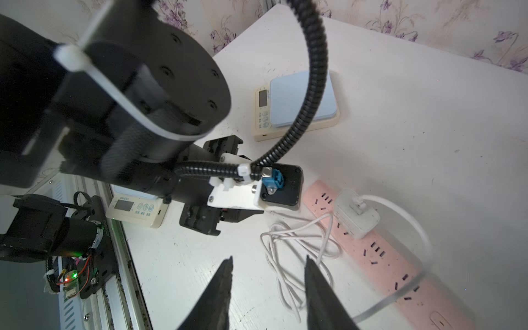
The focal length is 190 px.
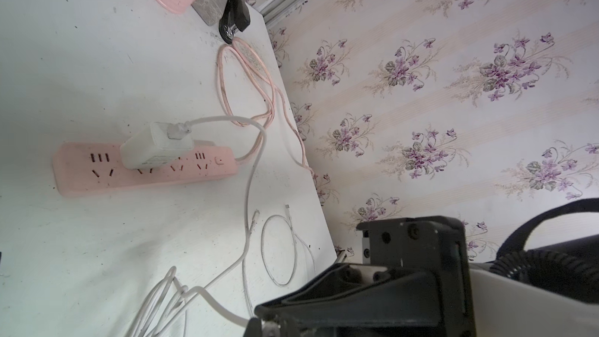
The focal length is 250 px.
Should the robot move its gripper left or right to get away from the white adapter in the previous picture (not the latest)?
left

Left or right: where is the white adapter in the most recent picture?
left

